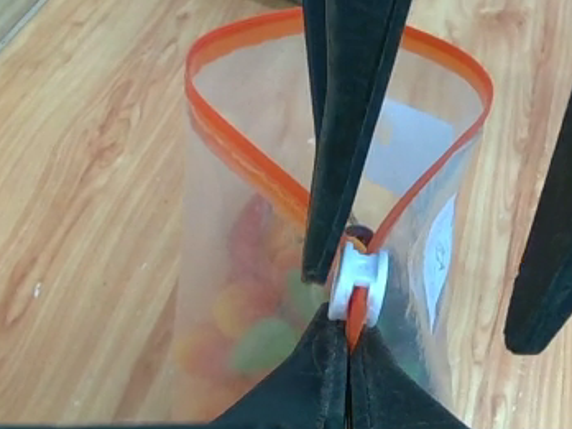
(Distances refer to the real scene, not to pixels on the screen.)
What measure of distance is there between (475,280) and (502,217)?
2.21 inches

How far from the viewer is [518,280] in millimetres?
127

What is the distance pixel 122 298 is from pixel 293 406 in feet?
1.125

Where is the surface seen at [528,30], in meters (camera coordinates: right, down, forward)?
(0.212, -0.161, 0.549)

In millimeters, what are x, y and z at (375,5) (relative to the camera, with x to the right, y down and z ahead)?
(13, -30, 92)

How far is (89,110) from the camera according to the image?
0.494m

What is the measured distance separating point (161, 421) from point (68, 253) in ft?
0.426

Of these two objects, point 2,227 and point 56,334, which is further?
point 2,227

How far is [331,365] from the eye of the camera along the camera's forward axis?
10.4cm

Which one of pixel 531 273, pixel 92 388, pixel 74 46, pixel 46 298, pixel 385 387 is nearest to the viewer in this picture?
pixel 385 387

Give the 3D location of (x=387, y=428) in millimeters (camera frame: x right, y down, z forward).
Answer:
(13, 27, 79)

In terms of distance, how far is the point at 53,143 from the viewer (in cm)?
47.7

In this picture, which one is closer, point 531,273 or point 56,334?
point 531,273

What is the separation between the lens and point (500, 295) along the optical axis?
414 mm

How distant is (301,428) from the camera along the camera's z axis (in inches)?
3.13

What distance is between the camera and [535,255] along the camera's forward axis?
0.122 meters

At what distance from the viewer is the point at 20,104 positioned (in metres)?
0.496

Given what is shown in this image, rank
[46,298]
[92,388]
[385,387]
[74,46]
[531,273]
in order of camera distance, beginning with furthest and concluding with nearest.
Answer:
[74,46]
[46,298]
[92,388]
[531,273]
[385,387]

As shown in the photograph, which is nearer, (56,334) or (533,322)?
(533,322)

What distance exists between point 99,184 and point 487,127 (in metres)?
0.290

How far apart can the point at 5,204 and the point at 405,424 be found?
0.422 m

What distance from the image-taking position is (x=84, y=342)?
1.305 ft

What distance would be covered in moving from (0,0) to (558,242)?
50.0 centimetres
